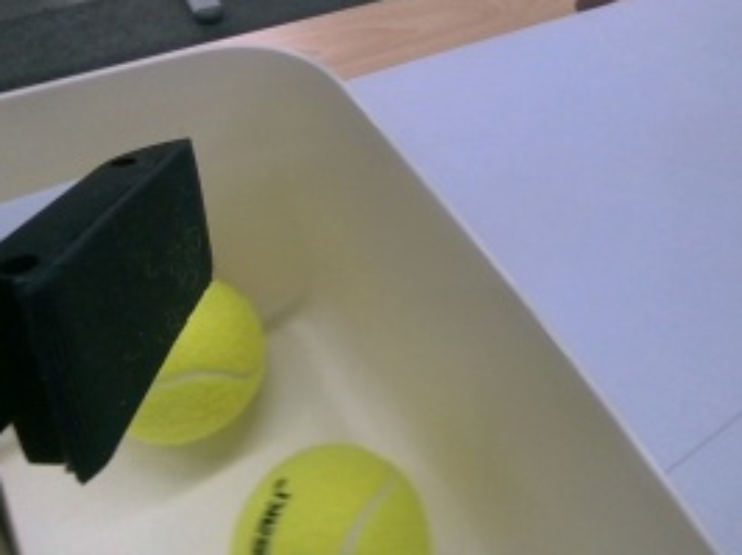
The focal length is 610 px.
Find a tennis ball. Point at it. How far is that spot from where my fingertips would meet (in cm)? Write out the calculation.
Where the fingertips would meet: at (466, 193), depth ≈ 10.8 cm
Tennis ball: at (199, 394), depth ≈ 21.8 cm
Forward = object depth - fingertip depth = 21.8 - 10.8 = 11.0 cm
Right of the fingertips ≈ -9.2 cm
Down from the fingertips ≈ 6.8 cm
Total distance = √(forward² + right² + down²) = √(11.0² + (-9.2)² + 6.8²) = 15.9 cm
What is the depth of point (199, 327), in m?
0.22
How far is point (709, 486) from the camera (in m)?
0.27
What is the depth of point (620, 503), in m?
0.14
